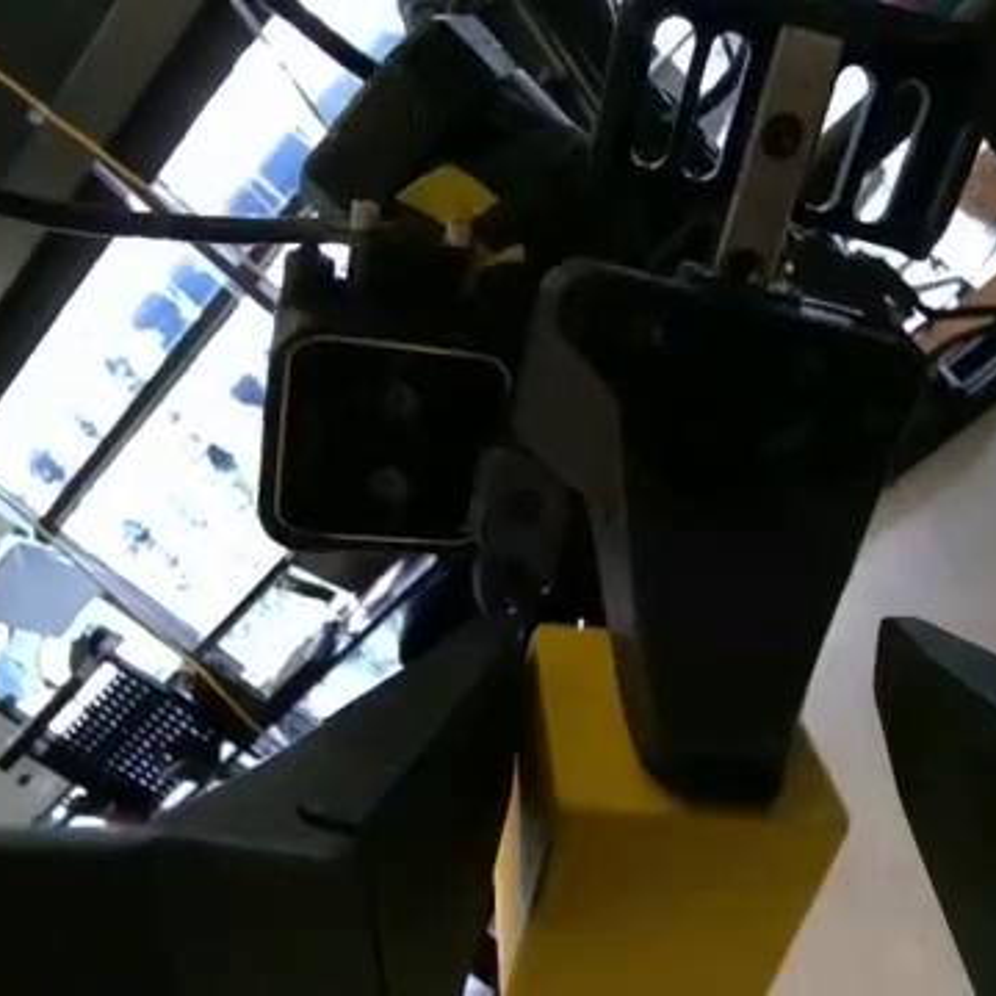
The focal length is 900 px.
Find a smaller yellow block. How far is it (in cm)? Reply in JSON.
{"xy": [654, 883], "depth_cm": 8.9}
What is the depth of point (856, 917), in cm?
38.7
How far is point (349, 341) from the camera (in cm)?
16.8
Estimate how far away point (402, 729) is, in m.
0.075
